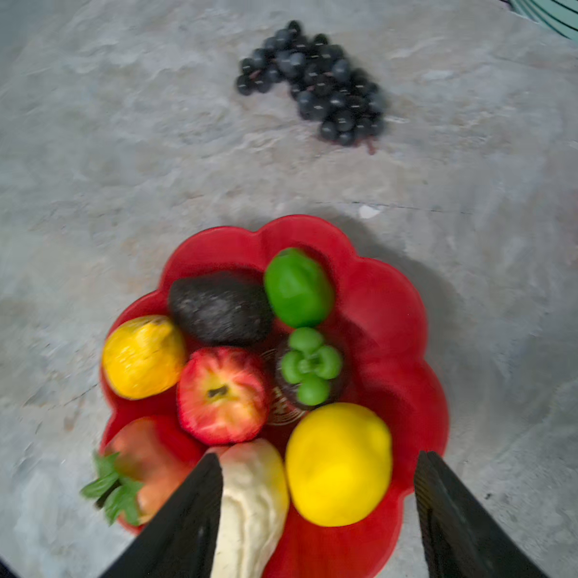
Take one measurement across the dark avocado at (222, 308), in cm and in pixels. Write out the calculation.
Actual span: about 7.7 cm
Edges: (168, 305), (271, 311)
Apparent span = sqrt((271 - 168)^2 + (311 - 305)^2) = 103 px
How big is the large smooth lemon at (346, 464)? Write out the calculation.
Actual span: about 7.1 cm
Edges: (286, 464), (392, 464)
Apparent span = 392 - 286 = 106 px
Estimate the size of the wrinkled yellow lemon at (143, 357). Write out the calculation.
Actual span: about 5.3 cm
Edges: (132, 319), (155, 394)
Apparent span = sqrt((155 - 132)^2 + (394 - 319)^2) = 78 px
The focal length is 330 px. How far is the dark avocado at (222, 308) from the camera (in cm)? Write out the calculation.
Depth = focal length * actual span / apparent span = 330 * 7.7 / 103 = 24.7 cm
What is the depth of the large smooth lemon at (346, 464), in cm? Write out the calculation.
Depth = focal length * actual span / apparent span = 330 * 7.1 / 106 = 22.1 cm
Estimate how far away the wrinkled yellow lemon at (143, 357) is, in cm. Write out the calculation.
Depth = focal length * actual span / apparent span = 330 * 5.3 / 78 = 22.4 cm
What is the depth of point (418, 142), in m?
0.345
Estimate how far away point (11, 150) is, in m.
0.349
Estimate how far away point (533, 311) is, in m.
0.298
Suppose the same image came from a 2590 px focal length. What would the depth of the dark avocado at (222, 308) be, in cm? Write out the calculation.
Depth = focal length * actual span / apparent span = 2590 * 7.7 / 103 = 193.6 cm
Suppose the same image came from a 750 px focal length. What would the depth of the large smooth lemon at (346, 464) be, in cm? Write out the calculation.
Depth = focal length * actual span / apparent span = 750 * 7.1 / 106 = 50.2 cm
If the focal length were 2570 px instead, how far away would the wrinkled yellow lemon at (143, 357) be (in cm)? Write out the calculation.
Depth = focal length * actual span / apparent span = 2570 * 5.3 / 78 = 174.6 cm
